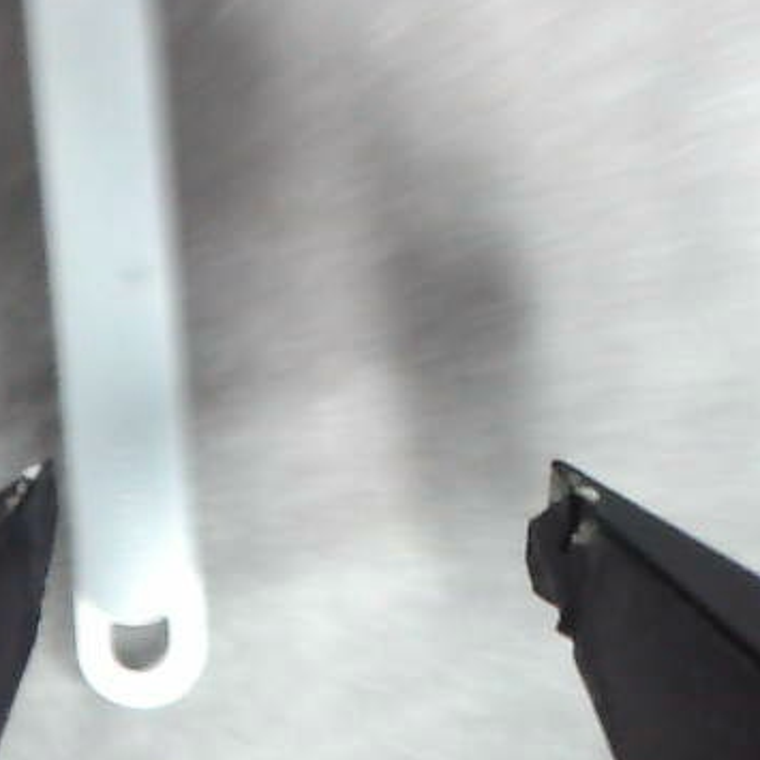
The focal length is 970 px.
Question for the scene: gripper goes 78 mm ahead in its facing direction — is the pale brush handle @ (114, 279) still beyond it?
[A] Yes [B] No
B
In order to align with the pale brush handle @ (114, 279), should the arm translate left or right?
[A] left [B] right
A
